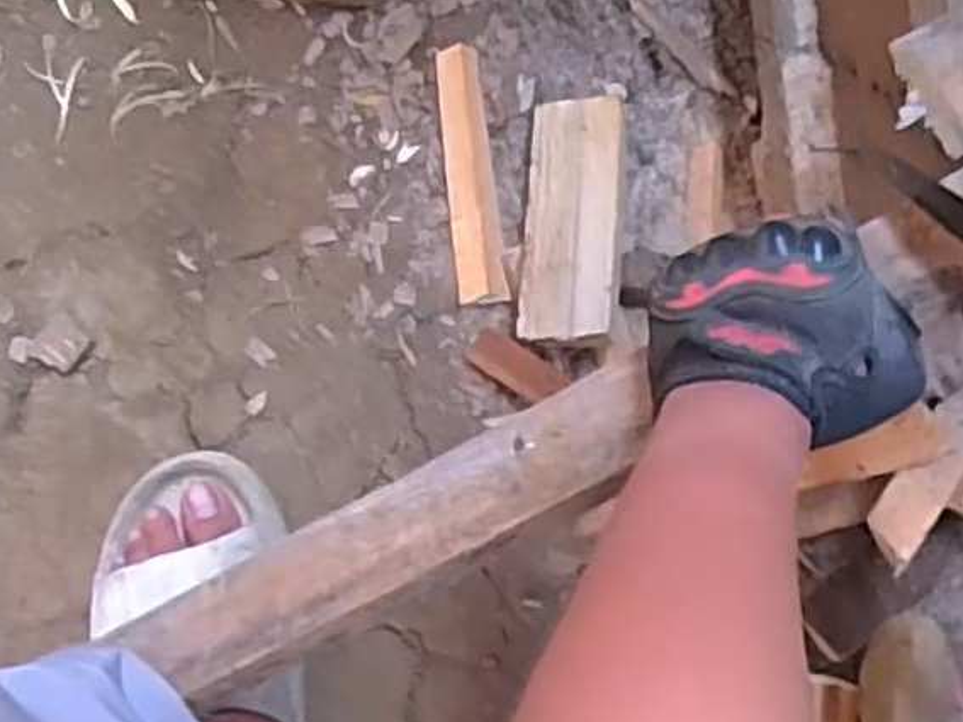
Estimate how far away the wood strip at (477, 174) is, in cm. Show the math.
Endpoints: (452, 45), (485, 305)
Actual size ≈ 17.6 cm
Apparent size = √((485 - 452)² + (305 - 45)²) = 262 px
Focal length ≈ 1120 px
Depth = focal length × actual size / apparent size = 1120 × 17.6 / 262 = 75.2 cm
